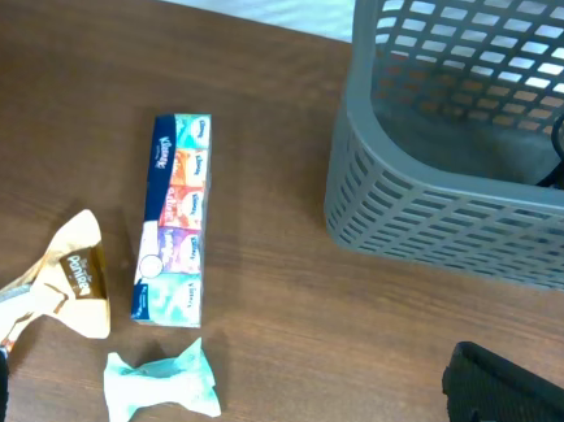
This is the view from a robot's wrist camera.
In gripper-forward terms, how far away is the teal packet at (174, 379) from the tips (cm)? 24.5 cm.
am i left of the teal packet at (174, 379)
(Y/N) N.
